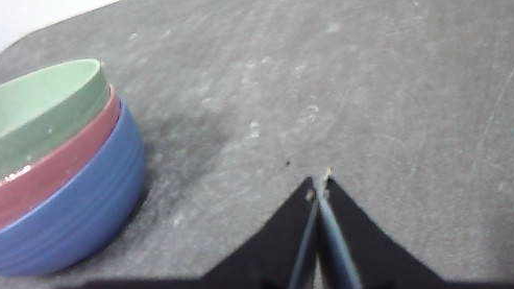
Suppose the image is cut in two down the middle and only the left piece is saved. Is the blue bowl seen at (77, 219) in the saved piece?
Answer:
yes
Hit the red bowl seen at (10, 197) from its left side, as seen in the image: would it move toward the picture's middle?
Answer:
yes
